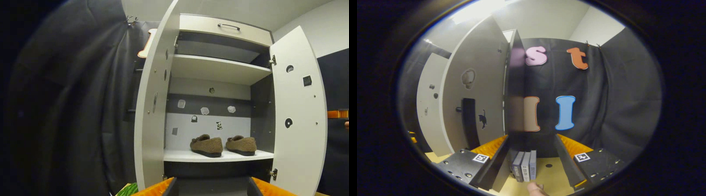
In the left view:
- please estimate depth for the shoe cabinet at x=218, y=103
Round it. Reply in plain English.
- The camera is separated from the shoe cabinet at x=218, y=103 by 74 cm.
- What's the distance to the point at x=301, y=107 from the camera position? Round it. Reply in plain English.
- The image puts the point at x=301, y=107 at a depth of 32 cm.
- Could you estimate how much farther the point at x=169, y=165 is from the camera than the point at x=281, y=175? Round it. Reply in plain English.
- The difference in camera distance, the point at x=169, y=165 minus the point at x=281, y=175, is 31 cm.
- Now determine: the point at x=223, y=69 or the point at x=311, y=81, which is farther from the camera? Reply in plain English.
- Between the point at x=223, y=69 and the point at x=311, y=81, the more distant from the lens is the point at x=223, y=69.
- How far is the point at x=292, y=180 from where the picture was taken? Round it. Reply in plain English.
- The point at x=292, y=180 appears at a camera distance of 26 cm.
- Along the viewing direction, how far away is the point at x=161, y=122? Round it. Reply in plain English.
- The z-distance from the camera to the point at x=161, y=122 is 43 cm.
